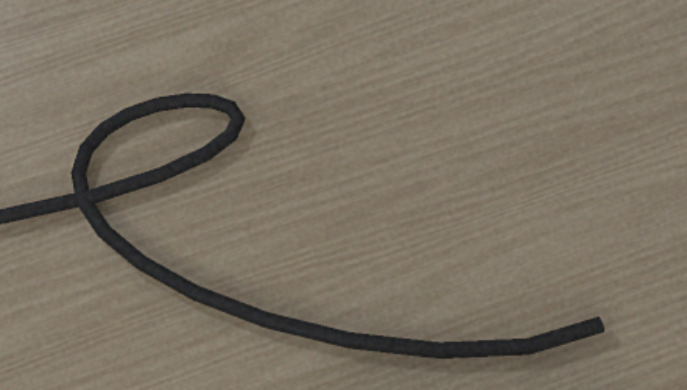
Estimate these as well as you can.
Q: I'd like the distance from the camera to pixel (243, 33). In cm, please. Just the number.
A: 31.8
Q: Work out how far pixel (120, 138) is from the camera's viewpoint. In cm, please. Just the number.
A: 30.6
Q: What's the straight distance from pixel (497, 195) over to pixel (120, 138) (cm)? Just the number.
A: 10.7
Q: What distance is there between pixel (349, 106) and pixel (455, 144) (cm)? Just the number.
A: 3.2
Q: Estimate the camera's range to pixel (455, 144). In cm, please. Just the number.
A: 30.0
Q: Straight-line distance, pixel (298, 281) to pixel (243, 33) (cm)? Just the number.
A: 8.0
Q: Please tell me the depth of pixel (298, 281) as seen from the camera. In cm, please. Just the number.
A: 28.6
